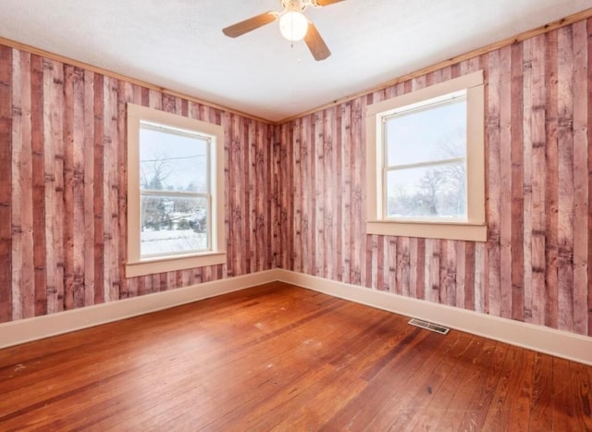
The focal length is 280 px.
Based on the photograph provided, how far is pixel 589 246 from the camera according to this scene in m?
2.10

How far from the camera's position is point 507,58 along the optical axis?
244cm

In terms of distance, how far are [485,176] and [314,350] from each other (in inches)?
86.0

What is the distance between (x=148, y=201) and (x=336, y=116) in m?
2.61

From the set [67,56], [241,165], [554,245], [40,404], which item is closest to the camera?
[40,404]

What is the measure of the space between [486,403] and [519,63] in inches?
104

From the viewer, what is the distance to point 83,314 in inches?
109

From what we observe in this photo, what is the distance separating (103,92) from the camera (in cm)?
290

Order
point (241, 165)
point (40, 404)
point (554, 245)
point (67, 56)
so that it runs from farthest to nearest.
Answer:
point (241, 165)
point (67, 56)
point (554, 245)
point (40, 404)

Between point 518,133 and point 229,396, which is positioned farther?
point 518,133

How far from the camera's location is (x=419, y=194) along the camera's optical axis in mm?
3068

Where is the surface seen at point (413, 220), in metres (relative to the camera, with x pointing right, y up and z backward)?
(1.28, -0.05, -3.05)

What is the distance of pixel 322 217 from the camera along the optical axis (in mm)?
3990

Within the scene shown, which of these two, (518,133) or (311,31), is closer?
(311,31)

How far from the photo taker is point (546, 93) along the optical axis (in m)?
2.26

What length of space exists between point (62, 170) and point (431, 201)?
3735 millimetres

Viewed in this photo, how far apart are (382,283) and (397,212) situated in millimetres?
863

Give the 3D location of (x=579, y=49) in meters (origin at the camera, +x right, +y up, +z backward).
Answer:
(2.18, 1.28, -2.13)

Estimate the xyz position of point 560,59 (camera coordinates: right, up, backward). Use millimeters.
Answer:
(2102, 1245, -2209)

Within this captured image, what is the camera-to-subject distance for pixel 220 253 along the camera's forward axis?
386 cm

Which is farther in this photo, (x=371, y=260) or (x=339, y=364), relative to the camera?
(x=371, y=260)

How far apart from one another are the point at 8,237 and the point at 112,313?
1.13m

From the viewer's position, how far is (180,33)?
7.54ft
